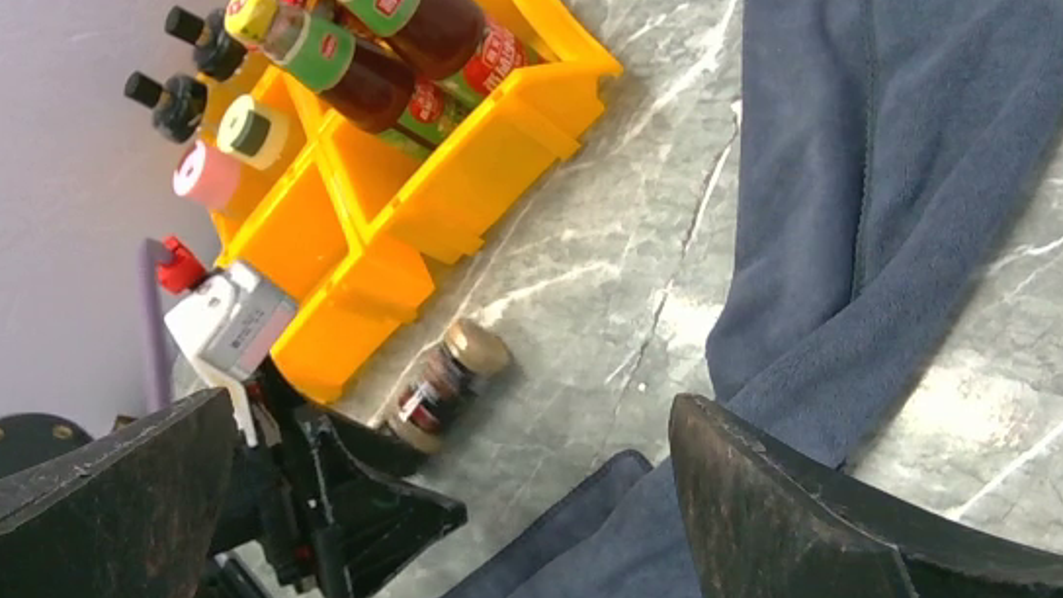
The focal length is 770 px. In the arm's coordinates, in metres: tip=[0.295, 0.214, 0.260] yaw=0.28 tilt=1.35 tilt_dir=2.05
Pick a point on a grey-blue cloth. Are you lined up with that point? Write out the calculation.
Grey-blue cloth: pixel (913, 55)
Spot straight below the gripper: (856, 527)
Gap right in the picture ≈ 0.064 m
Gap up in the picture ≈ 0.199 m
Picture right, in the arm's axes = (cos(yaw), sin(yaw)) = (cos(0.28), sin(0.28)) = (0.961, 0.276)
Picture up, in the arm's axes = (-sin(yaw), cos(yaw)) = (-0.276, 0.961)
Move = gap right × picture right + gap up × picture up = 0.064 × (0.961, 0.276) + 0.199 × (-0.276, 0.961) = (0.007, 0.209) m
Goal = tip + move = (0.295, 0.214) + (0.007, 0.209) = (0.302, 0.423) m
Distance to move = √(0.007² + 0.209²) = 0.209 m
Lined up (within 0.02 m)? 0.209 ≥ 0.02, so no
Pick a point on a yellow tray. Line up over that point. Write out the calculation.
Yellow tray: pixel (344, 225)
Spot straight below the gripper: (856, 527)
Gap right in the picture ≈ -0.251 m
Gap up in the picture ≈ 0.202 m
Picture right, in the arm's axes = (cos(yaw), sin(yaw)) = (cos(0.28), sin(0.28)) = (0.961, 0.276)
Picture up, in the arm's axes = (-sin(yaw), cos(yaw)) = (-0.276, 0.961)
Move = gap right × picture right + gap up × picture up = -0.251 × (0.961, 0.276) + 0.202 × (-0.276, 0.961) = (-0.297, 0.125) m
Goal = tip + move = (0.295, 0.214) + (-0.297, 0.125) = (-0.002, 0.339) m
Distance to move = √((-0.297)² + 0.125²) = 0.322 m
Already lined up (within 0.02 m)? 0.322 ≥ 0.02, so no
